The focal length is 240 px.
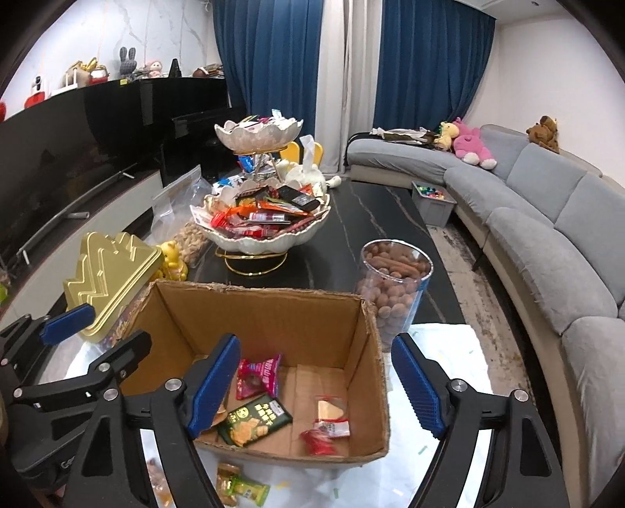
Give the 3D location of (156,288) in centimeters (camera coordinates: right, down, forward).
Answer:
(-17.8, 2.1, 22.7)

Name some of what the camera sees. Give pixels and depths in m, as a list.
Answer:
- cardboard box (366, 343): 0.212 m

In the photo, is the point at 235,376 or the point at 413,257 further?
the point at 413,257

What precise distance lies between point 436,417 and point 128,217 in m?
1.603

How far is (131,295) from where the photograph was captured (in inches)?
11.23

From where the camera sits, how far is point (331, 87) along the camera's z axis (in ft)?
5.987

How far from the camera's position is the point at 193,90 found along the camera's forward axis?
150.5 centimetres

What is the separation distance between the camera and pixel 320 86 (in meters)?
1.827

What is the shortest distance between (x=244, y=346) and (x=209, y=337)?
48 mm

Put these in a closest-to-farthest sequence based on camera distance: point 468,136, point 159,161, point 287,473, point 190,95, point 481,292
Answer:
point 287,473 < point 481,292 < point 159,161 < point 190,95 < point 468,136

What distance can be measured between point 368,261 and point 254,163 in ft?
2.256

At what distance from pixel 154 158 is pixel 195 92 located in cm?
85.4

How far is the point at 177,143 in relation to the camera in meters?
1.352

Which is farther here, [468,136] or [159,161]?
[468,136]

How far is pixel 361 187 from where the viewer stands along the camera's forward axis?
881 millimetres

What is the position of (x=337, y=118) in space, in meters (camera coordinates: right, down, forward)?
(0.210, -1.470, 2.021)

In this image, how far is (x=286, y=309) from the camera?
0.773 ft

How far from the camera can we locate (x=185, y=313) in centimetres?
25.2
